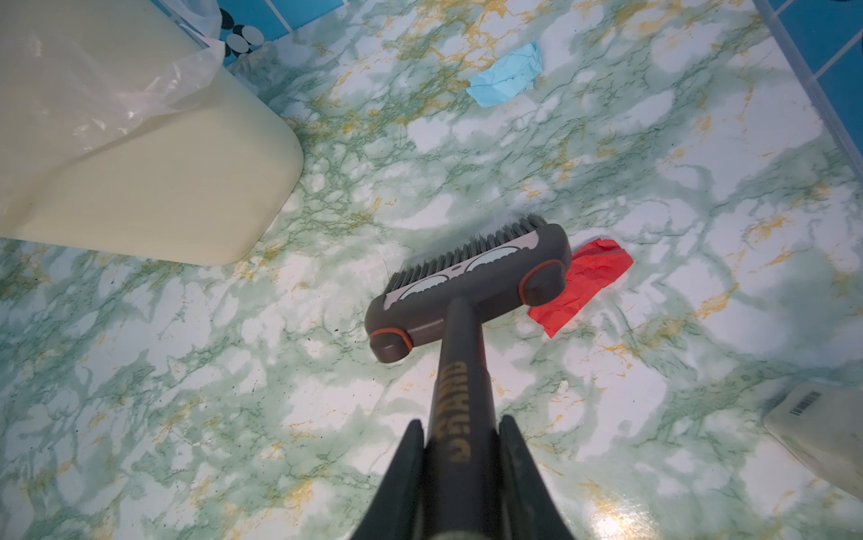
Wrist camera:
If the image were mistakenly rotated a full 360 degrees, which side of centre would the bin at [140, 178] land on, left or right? left
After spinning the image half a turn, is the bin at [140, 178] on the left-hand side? no
